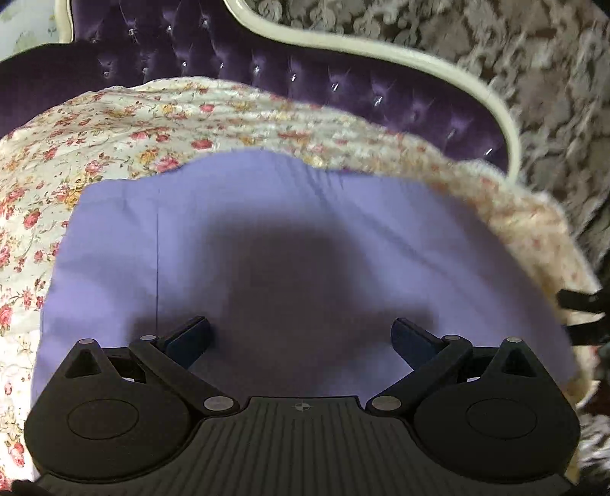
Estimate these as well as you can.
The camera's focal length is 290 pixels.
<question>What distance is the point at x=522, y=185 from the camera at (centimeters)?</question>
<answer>57.2 cm</answer>
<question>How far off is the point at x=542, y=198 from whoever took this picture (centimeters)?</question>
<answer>53.5 cm</answer>
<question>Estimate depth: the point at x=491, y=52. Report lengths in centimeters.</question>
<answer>40.2 cm</answer>
